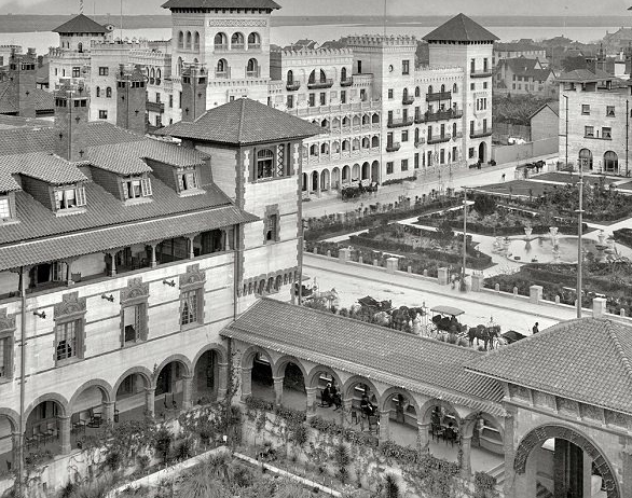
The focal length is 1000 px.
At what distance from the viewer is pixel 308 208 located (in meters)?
71.2

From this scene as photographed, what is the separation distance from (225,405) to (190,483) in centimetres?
521

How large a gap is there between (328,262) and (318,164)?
19.9 m

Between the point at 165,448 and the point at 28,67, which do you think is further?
the point at 28,67

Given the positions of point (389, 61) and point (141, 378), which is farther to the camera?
point (389, 61)

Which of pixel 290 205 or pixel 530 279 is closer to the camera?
pixel 290 205

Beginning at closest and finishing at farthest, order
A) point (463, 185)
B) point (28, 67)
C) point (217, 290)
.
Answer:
point (217, 290)
point (28, 67)
point (463, 185)

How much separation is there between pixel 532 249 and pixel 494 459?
95.3 feet

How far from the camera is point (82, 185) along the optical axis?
32646 mm

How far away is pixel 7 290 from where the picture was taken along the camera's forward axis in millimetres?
30334

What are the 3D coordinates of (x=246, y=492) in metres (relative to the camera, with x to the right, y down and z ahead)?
(-1.92, 6.81, 28.52)

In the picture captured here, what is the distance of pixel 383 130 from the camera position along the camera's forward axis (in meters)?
79.9

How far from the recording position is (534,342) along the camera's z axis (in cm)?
2498

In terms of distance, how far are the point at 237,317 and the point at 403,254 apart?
22501mm

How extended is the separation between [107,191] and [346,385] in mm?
10227

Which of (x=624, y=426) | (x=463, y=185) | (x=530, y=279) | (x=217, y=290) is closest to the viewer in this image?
(x=624, y=426)

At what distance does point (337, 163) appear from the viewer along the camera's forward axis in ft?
252

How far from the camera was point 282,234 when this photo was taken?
37112 mm

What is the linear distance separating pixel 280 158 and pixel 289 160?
43 centimetres

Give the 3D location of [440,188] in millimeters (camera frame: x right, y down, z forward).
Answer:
(9666, -4739, 77544)

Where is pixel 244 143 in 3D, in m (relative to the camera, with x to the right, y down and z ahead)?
(-2.42, -3.61, 35.24)

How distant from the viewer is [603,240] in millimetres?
58677

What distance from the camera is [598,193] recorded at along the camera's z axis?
70831 mm
